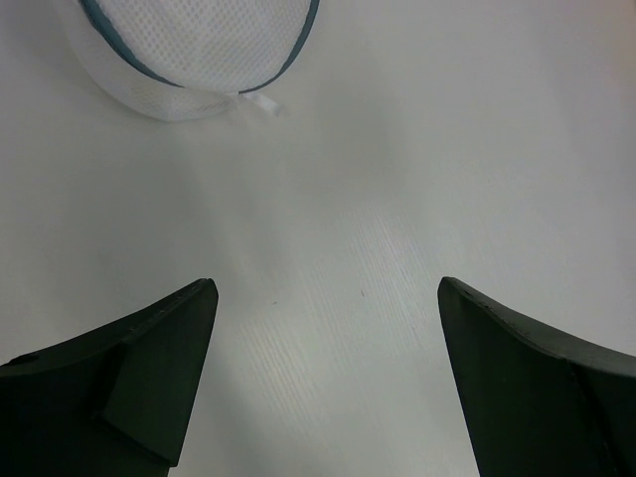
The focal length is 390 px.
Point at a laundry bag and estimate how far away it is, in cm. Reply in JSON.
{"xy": [177, 60], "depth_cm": 25.3}
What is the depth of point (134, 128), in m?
0.336
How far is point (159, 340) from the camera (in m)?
0.101
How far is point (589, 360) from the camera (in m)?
0.072
